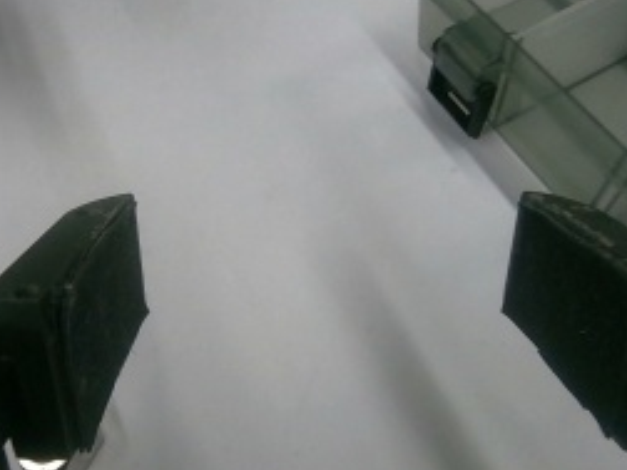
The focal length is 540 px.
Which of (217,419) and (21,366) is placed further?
(217,419)

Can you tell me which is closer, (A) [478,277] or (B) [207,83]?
(A) [478,277]

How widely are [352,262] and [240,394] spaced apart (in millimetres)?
54

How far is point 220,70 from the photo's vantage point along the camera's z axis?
0.732 feet

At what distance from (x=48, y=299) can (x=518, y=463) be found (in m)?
0.128

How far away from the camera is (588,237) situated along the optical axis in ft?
0.273

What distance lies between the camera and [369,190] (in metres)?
0.188

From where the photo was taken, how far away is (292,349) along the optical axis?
166 mm

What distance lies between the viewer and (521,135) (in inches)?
6.89

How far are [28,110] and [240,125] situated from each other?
96 millimetres

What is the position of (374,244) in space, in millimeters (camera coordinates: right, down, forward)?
(20, 3, 179)

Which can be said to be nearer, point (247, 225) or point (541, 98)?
point (541, 98)

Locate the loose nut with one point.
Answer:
(58, 461)

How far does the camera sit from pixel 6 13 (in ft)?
0.845

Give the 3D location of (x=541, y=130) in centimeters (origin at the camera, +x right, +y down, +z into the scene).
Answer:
(6.7, -3.1, 16.4)

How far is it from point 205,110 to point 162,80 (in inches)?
1.05

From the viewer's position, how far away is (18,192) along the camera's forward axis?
0.206 m

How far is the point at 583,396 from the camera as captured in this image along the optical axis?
0.271ft
